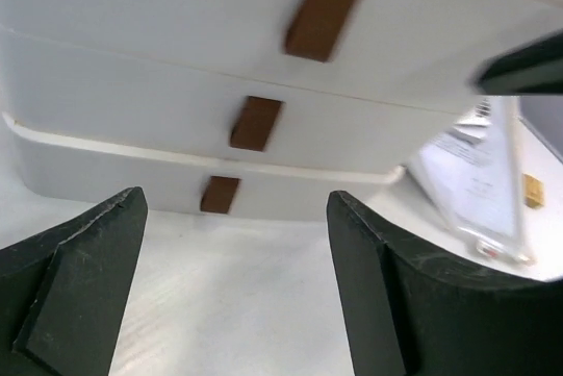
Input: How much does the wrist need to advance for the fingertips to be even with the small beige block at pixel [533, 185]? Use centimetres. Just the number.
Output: 17.8
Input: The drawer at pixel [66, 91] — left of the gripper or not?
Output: yes
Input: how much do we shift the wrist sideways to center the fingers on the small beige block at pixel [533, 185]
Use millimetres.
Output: right: 321
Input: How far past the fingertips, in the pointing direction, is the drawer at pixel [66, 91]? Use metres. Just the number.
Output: 0.068
